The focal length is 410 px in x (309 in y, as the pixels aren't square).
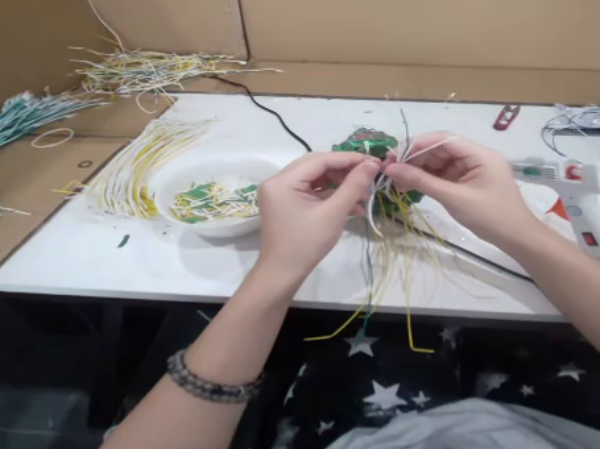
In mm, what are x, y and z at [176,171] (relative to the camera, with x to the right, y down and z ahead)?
(-130, -75, 451)

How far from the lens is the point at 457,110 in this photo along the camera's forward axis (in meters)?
0.56

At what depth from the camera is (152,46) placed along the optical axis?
709mm

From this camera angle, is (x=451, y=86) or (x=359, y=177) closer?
(x=359, y=177)

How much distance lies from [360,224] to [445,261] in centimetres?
8.7

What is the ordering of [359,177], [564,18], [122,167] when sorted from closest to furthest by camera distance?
[359,177] < [122,167] < [564,18]

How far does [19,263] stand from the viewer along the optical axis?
15.64 inches

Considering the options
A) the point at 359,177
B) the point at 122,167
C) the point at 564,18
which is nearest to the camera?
the point at 359,177

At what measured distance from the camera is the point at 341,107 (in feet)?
1.88

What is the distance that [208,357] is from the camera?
303 mm

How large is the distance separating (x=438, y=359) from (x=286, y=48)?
0.67 meters

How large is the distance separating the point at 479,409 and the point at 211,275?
0.982 ft

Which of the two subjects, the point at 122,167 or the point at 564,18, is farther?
the point at 564,18

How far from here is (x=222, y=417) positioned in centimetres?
31.7

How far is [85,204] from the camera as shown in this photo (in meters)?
0.43

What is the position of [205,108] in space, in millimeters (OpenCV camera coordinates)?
(-138, -221, 583)

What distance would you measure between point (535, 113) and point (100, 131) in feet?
1.94

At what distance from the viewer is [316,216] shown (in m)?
0.29

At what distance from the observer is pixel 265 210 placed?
0.30 m

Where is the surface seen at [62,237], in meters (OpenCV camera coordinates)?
(-0.212, 0.011, 0.413)

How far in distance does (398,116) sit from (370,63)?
0.785 feet

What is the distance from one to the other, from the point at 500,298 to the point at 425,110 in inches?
14.57
